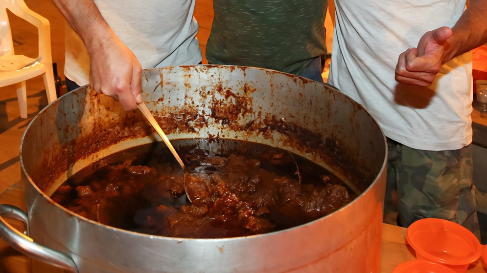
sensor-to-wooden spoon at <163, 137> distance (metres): 1.27
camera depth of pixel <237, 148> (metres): 1.41
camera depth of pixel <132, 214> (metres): 1.16
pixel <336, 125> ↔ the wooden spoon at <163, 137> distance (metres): 0.34
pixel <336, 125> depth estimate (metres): 1.29
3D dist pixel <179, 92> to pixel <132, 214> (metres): 0.35
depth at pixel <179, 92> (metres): 1.42
